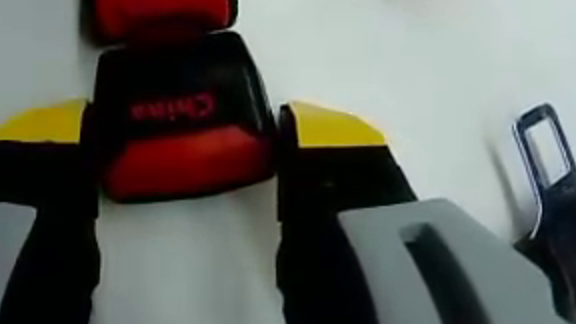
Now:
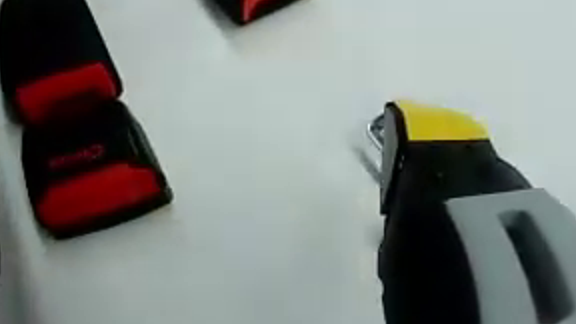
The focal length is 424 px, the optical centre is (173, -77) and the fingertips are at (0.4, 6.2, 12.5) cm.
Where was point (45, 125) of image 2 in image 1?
[131, 44]
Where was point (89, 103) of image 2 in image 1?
[194, 26]
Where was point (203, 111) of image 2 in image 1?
[332, 62]
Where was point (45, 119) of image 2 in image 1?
[132, 36]
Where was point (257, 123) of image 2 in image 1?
[391, 88]
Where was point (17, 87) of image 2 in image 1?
out of view
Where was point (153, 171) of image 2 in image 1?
[270, 139]
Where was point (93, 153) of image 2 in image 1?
[197, 106]
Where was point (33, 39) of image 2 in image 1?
out of view
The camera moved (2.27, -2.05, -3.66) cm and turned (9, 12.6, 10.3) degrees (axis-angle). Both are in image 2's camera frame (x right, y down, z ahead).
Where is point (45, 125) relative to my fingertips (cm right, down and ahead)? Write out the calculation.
Match in image 1: (131, 44)
Lens distortion: too large to triangulate
Depth ≈ 14.9 cm
Right of the camera ≈ -5.1 cm
Down from the camera ≈ 8.0 cm
Offset = (right, down, depth) - fingertips = (-5.1, 8.0, 14.9) - (0.4, 6.2, 12.5) = (-5.5, 1.8, 2.4) cm
Would closing now pinch that exact spot? no
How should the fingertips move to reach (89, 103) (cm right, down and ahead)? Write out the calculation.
Match in image 1: (194, 26)
Lens distortion: too large to triangulate
Depth ≈ 16.2 cm
Right of the camera ≈ -3.5 cm
Down from the camera ≈ 7.4 cm
Offset = (right, down, depth) - fingertips = (-3.5, 7.4, 16.2) - (0.4, 6.2, 12.5) = (-3.9, 1.2, 3.7) cm
Would closing now pinch that exact spot? no
